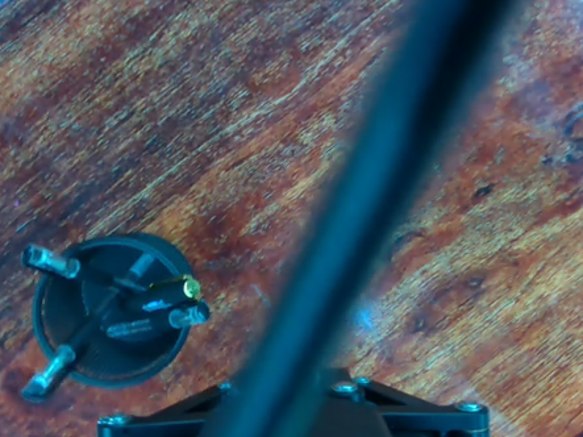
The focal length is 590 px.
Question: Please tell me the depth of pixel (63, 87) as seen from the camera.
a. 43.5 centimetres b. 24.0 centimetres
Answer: a

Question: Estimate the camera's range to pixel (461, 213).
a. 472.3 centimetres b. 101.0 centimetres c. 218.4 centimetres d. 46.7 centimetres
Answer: d

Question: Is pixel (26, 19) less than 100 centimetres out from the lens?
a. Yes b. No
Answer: a

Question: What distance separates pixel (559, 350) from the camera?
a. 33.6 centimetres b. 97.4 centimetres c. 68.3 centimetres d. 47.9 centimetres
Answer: d

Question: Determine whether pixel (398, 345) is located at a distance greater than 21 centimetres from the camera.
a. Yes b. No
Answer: a

